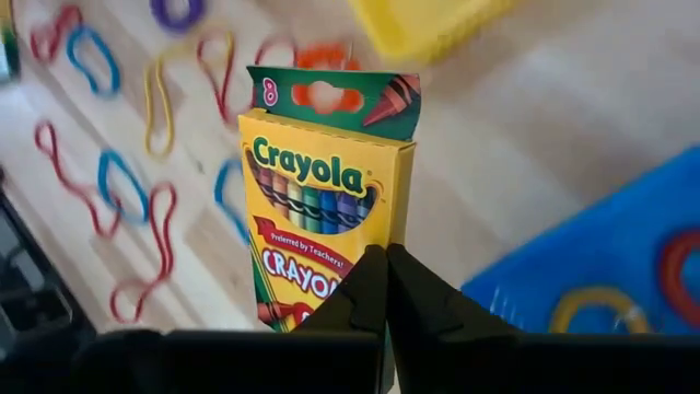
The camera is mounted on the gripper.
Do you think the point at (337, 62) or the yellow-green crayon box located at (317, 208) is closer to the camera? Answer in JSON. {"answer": "yellow-green crayon box located at (317, 208)"}
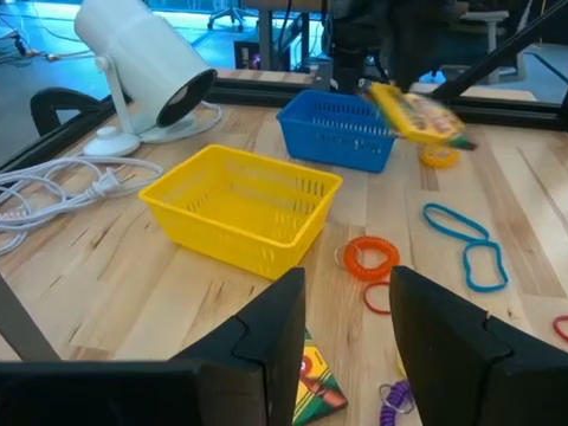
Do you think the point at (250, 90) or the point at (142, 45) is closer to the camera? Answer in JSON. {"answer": "point at (142, 45)"}
